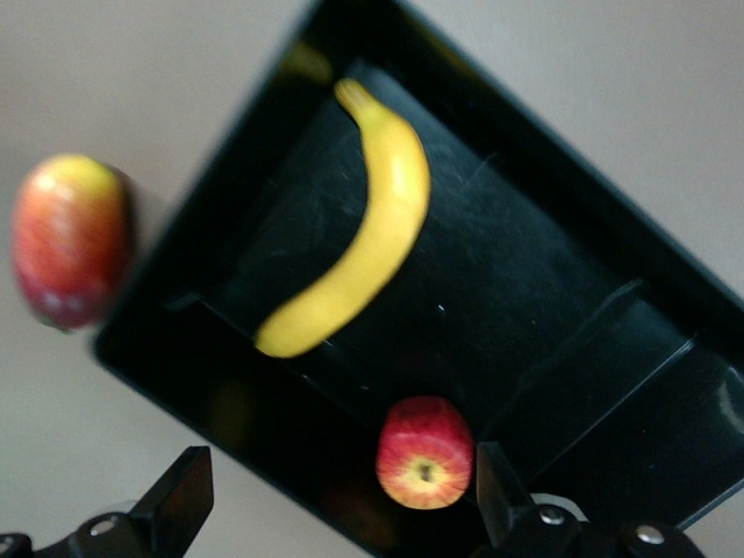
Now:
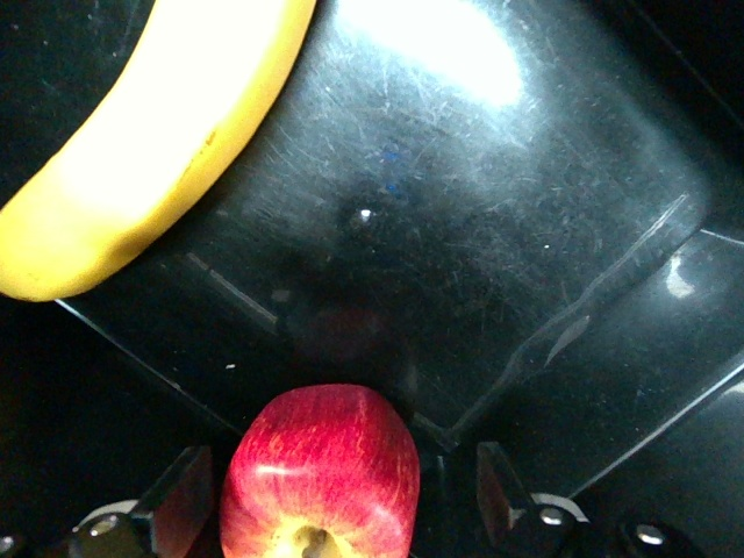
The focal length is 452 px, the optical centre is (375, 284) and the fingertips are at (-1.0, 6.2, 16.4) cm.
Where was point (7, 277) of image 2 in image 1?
[273, 347]
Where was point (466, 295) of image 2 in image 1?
[493, 347]
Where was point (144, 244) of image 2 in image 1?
[336, 330]
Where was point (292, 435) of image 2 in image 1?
[413, 419]
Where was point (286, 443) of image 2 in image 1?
[411, 423]
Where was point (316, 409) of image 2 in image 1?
[421, 408]
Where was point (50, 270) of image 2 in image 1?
[295, 344]
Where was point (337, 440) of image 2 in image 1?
[435, 421]
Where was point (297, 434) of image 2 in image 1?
[415, 419]
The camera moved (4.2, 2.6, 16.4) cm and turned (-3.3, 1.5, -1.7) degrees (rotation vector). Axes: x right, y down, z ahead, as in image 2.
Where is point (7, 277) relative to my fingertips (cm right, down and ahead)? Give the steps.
Match in image 1: (273, 347)
Lens distortion: small
Without the rotation = (273, 347) rotated by (3.3, -1.5, 1.7) degrees = (260, 318)
Disparity in x = 260 - 7 = 253 px
Pixels from centre = 260 - 375 = -115 px
Depth = (focal length * move right - pixels from centre * move ahead) / disparity = (452 * 4.2 - (-115) * 16.4) / 253 = (1898.4 - (-1886)) / 253 = 3784.4 / 253 = 15.0 cm
Right of the camera ≈ -12.4 cm
Down from the camera ≈ -0.2 cm
From the fingertips = (right, down, depth) - fingertips = (-12.4, -0.2, 15.0) - (-1.0, 6.2, 16.4) = (-11.4, -6.4, -1.4) cm
Between the fingers? no
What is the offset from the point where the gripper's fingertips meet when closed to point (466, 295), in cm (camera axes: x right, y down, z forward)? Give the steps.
Match in image 1: (493, 347)
Lens distortion: small
Without the rotation = (493, 347) rotated by (3.3, -1.5, 1.7) degrees = (478, 324)
Disparity in y = 324 - 295 = 29 px
Pixels from centre = 324 - 284 = 40 px
Depth = (focal length * move down - pixels from centre * move ahead) / disparity = (452 * 2.6 - 40 * 16.4) / 29 = (1175.2 - 656) / 29 = 519.2 / 29 = 17.9 cm
Right of the camera = (x - centre x) * depth / focal length = (466 - 375) * 17.9 / 452 = 3.6 cm
Down from the camera = (y - centre y) * depth / focal length = (295 - 284) * 17.9 / 452 = 0.4 cm
From the fingertips = (right, down, depth) - fingertips = (3.6, 0.4, 17.9) - (-1.0, 6.2, 16.4) = (4.6, -5.8, 1.5) cm
Between the fingers? no
